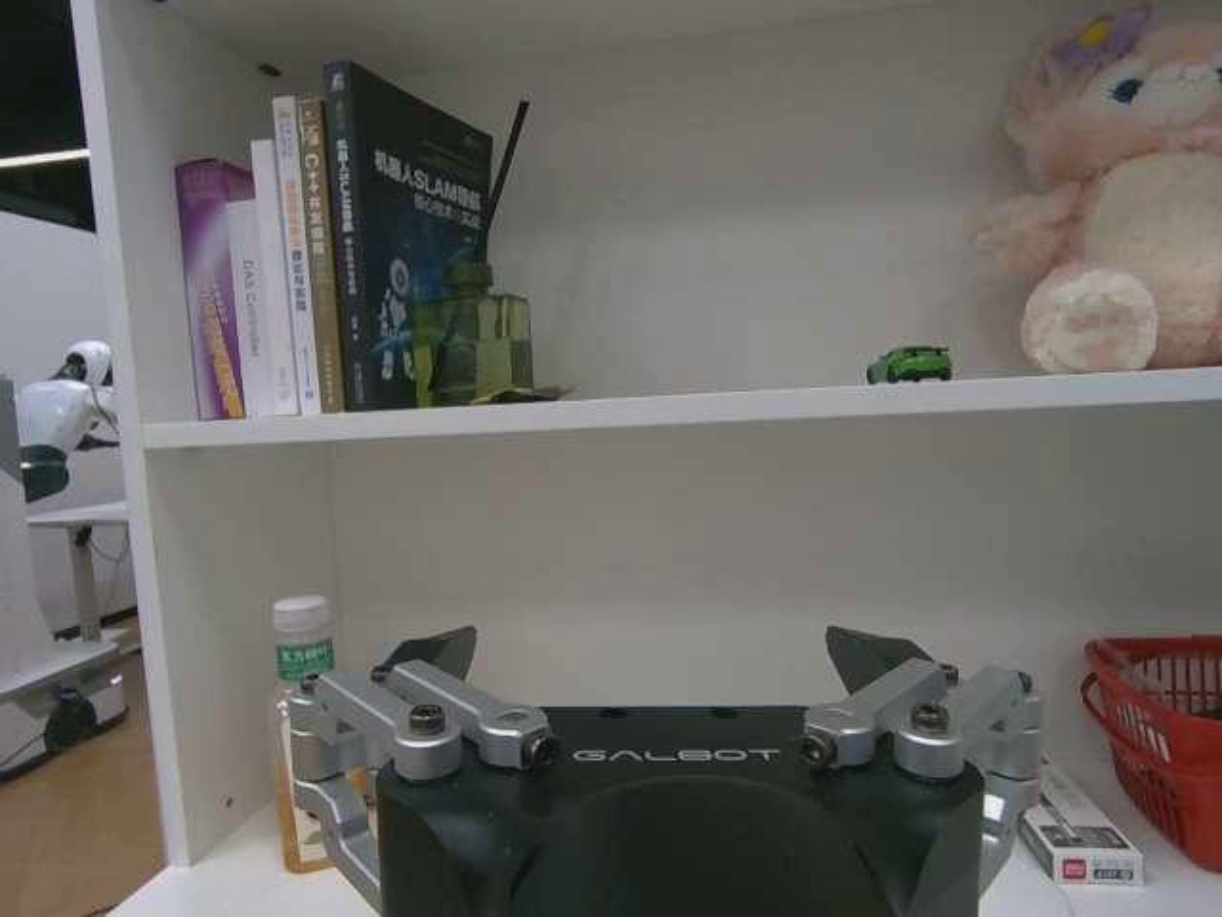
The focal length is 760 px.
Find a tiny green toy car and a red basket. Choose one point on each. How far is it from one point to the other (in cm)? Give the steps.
Tiny green toy car: pixel (909, 363), depth: about 48.6 cm
Red basket: pixel (1156, 707), depth: about 51.6 cm
Offset in the image plane: about 29.7 cm
Depth offset = 51.6 - 48.6 = 3.0 cm
Distance = sqrt(offset in the image plane^2 + depth offset^2) = sqrt(29.7^2 + 3.0^2) = 29.9 cm
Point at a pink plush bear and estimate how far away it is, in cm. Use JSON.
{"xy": [1114, 119], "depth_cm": 53.3}
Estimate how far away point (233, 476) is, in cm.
64.9
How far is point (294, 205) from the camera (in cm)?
56.8
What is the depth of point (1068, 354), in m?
0.47
